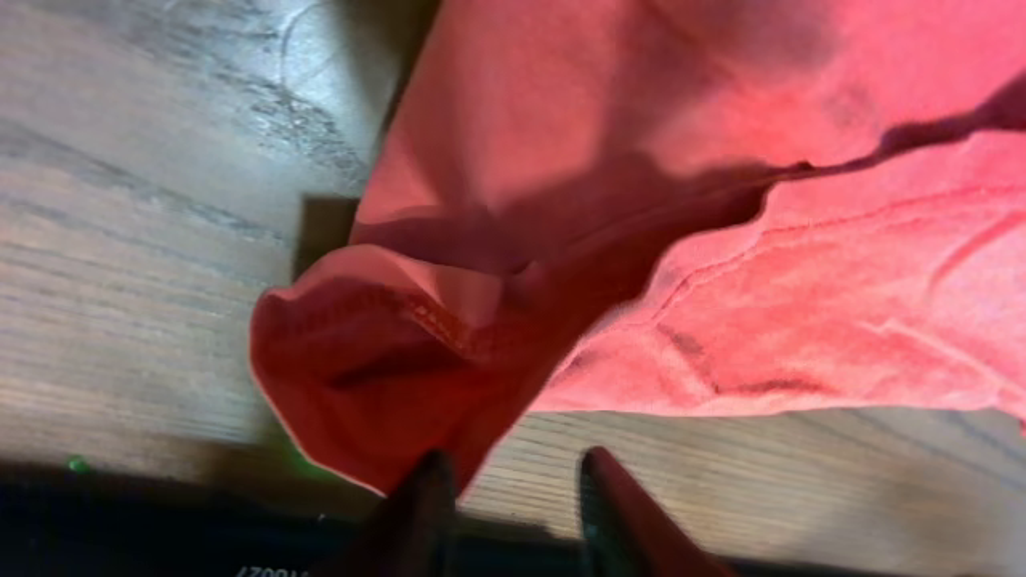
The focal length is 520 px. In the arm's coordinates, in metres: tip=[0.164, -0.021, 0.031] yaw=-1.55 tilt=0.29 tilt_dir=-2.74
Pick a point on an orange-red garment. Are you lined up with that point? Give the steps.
Orange-red garment: pixel (568, 274)
Where the gripper would land: (498, 363)
Offset right in the image ≈ 0.016 m
Offset up in the image ≈ 0.015 m
Image right, in the arm's axes = (cos(yaw), sin(yaw)) = (cos(-1.55), sin(-1.55)) = (0.021, -1.000)
Image up, in the arm's axes = (-sin(yaw), cos(yaw)) = (1.000, 0.021)
Move = offset right × image right + offset up × image up = 0.016 × (0.021, -1.000) + 0.015 × (1.000, 0.021) = (0.015, -0.016) m
Goal = tip + move = (0.164, -0.021) + (0.015, -0.016) = (0.179, -0.037) m
Length of the move = √(0.015² + (-0.016)²) = 0.022 m
Lined up (within 0.02 m)? 0.022 ≥ 0.02, so no
